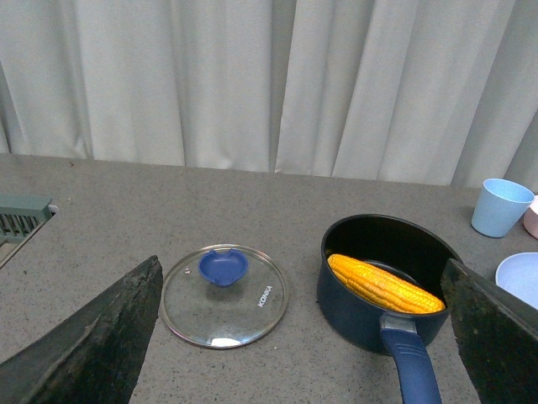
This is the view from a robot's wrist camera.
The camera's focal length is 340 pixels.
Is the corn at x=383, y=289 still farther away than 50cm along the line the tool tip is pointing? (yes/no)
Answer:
no
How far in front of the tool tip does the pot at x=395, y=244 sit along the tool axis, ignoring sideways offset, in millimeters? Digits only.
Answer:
301
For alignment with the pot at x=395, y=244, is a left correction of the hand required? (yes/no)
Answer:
no
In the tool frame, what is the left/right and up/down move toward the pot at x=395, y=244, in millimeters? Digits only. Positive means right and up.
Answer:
168, -213
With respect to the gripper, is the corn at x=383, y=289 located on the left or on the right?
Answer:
right
